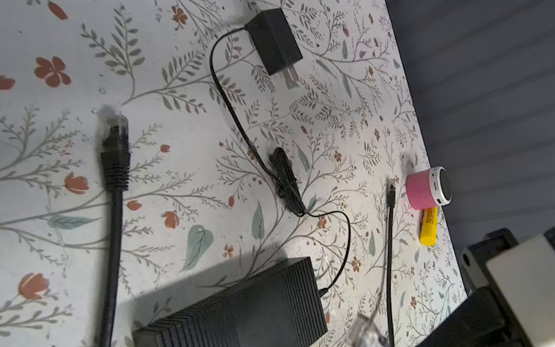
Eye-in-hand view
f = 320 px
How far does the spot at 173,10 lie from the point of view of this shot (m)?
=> 0.275 meters
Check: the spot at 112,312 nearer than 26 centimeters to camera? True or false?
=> True
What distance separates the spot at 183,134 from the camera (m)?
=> 0.252 meters
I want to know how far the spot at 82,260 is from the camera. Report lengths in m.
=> 0.188 meters
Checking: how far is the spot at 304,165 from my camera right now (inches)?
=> 13.6 inches
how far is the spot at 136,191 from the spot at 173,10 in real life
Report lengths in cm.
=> 14.1 centimeters
